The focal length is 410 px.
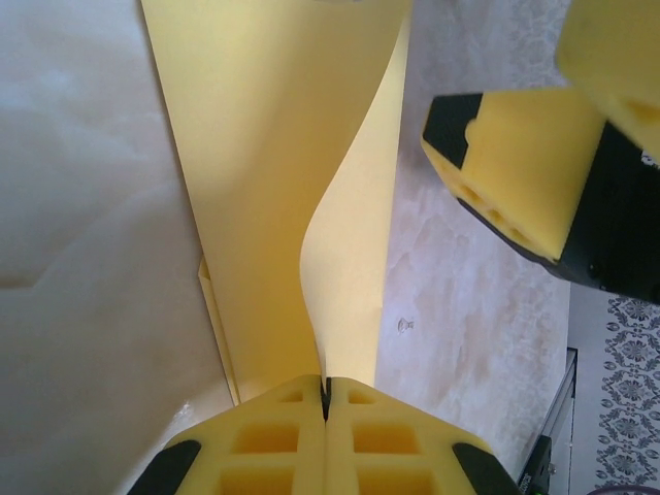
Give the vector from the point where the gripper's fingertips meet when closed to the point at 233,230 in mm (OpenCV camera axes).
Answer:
(-22, -39, 3)

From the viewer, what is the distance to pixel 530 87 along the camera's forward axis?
302mm

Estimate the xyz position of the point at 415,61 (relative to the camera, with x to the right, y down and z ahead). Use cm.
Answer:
(3.8, -7.8, 16.5)

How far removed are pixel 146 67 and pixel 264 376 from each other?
0.251 feet

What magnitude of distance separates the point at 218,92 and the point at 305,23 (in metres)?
0.035

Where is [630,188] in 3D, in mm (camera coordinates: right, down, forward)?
(99, -20, 129)

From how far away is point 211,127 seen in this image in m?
0.091

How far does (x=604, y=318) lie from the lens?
1.857ft

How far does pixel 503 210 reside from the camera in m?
0.127

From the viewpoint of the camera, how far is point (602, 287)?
134mm

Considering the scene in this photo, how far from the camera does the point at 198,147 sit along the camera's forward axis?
0.089m

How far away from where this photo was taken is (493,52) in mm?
235

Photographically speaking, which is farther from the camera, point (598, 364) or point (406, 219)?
point (598, 364)

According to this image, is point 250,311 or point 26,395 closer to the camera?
point 26,395

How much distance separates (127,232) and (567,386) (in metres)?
0.639

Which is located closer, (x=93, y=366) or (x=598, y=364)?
(x=93, y=366)

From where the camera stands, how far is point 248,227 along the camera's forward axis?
0.322ft

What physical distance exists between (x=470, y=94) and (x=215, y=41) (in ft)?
0.248

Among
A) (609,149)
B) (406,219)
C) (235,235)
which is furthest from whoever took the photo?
(406,219)

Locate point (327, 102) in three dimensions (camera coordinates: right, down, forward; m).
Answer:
(0.001, -0.040, 0.108)

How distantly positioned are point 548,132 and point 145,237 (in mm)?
118

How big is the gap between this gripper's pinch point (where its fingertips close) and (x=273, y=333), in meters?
0.021

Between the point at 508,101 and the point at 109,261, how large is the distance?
11.7cm

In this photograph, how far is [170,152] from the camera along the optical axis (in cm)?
8.7

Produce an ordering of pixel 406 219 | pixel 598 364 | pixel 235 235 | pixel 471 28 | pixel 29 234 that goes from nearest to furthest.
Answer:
pixel 29 234, pixel 235 235, pixel 406 219, pixel 471 28, pixel 598 364

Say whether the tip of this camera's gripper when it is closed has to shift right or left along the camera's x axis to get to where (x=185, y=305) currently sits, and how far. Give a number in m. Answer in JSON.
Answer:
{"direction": "left", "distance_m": 0.032}

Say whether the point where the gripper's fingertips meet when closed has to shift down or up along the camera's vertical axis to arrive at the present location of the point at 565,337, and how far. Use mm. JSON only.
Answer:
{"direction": "down", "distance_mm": 77}
